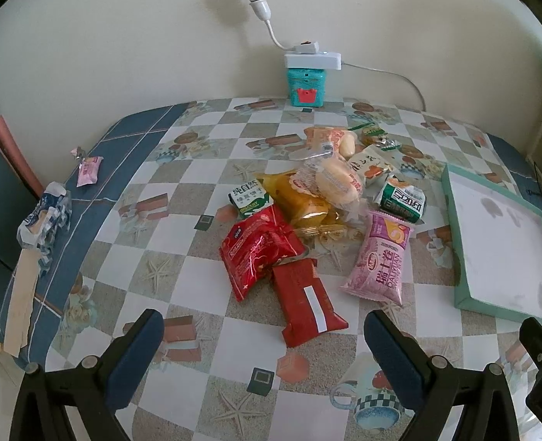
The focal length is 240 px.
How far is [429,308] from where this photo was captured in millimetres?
203

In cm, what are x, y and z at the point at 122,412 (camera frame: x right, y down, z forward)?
(-15.6, 19.6, 14.9)

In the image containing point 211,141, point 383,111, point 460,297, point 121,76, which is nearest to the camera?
point 460,297

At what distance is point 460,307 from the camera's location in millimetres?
191

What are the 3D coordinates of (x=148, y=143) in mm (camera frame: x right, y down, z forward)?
(-267, -178, 459)

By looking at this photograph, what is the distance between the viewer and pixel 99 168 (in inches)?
17.05

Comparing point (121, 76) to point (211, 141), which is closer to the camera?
point (211, 141)

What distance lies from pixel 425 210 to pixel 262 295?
0.824 feet

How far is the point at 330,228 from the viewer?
0.262m

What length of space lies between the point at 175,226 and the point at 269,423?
25.8 cm

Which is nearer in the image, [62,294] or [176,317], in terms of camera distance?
[176,317]

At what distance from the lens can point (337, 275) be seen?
0.240 meters

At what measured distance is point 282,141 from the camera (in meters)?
0.400

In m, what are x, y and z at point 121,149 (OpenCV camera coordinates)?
(-0.351, -0.180, 0.468)

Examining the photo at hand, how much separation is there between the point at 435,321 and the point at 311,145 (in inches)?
10.81

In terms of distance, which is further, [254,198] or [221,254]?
[254,198]

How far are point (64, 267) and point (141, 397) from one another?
0.838 feet

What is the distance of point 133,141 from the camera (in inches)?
18.87

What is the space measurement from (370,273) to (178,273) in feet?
0.684

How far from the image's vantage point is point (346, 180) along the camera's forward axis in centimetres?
24.0

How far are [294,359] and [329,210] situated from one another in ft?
0.526

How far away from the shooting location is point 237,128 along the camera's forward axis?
443 mm

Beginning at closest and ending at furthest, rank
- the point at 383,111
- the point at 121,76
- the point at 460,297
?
the point at 460,297, the point at 383,111, the point at 121,76
